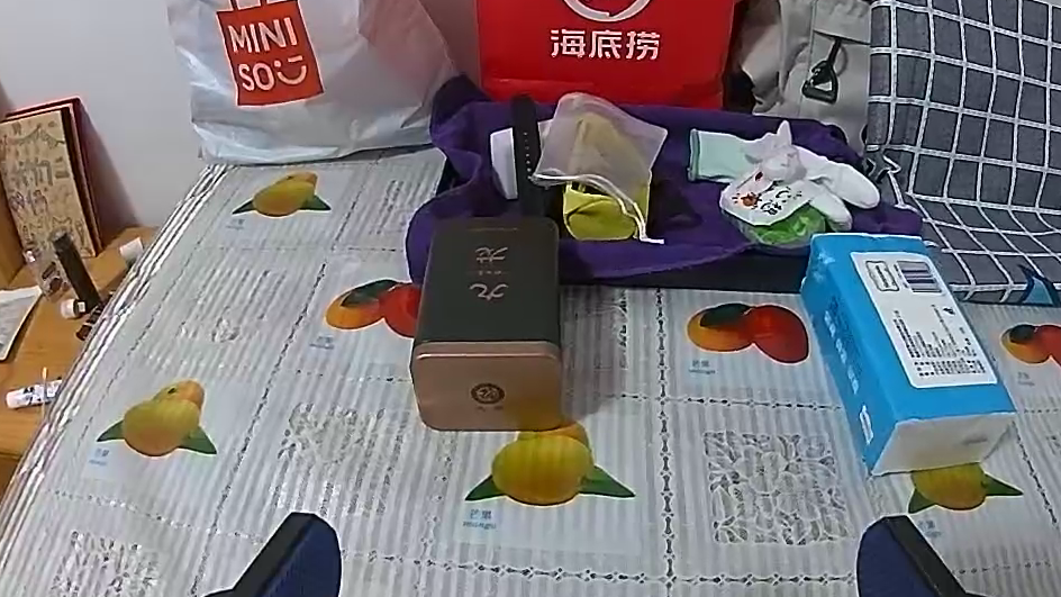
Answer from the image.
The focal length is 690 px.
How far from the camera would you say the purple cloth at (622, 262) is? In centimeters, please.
Looks like 45.8 centimeters.
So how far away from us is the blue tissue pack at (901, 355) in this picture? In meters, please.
Somewhere near 0.369 meters.
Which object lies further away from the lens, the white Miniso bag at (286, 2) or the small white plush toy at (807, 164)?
The farther one is the small white plush toy.
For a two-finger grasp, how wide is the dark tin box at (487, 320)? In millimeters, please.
Roughly 75 millimeters.
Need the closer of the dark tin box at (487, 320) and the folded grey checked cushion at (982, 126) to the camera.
The dark tin box.
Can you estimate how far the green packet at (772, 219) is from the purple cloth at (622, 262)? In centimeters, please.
Roughly 12.2 centimeters.
